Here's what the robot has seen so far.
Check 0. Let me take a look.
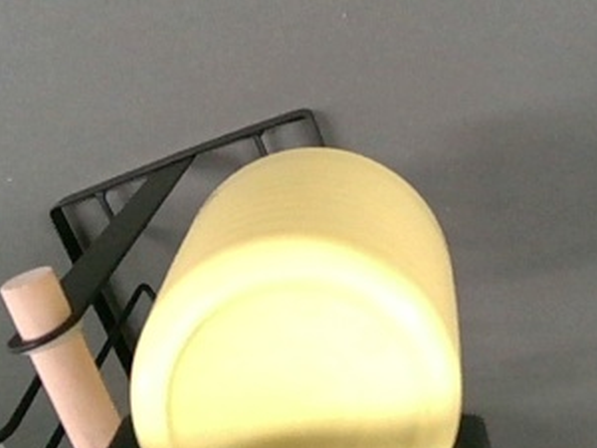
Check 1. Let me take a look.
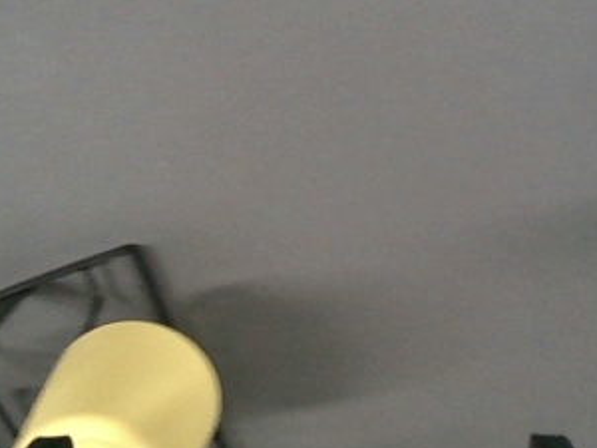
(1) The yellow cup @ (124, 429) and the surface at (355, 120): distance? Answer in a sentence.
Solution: My estimate is 19.3 cm.
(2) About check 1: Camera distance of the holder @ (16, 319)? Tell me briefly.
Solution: 42.2 cm from the camera.
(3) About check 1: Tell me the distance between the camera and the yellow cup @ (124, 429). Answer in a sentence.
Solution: It's roughly 27.4 cm from the lens.
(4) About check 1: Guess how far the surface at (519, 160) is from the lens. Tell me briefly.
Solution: Estimated at 39.7 cm.
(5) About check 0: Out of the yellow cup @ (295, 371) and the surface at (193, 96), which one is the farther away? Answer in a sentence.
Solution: The surface at (193, 96) lies farther out.
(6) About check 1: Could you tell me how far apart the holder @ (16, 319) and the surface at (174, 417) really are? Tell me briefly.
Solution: approx 15.9 cm
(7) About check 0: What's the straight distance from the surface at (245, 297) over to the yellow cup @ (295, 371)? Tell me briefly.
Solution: Straight line: 1.6 cm.
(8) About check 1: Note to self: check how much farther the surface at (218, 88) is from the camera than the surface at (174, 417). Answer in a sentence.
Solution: The surface at (218, 88) sits 8.5 cm further back.
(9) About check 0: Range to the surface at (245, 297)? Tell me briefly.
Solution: 13.3 cm, roughly.
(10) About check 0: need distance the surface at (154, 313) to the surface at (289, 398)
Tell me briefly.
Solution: Just about 2.9 cm.
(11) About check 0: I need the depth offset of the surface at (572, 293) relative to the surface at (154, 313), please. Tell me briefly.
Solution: 23.7 cm farther.
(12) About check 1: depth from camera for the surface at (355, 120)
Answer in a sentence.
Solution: It's 39.2 cm away.
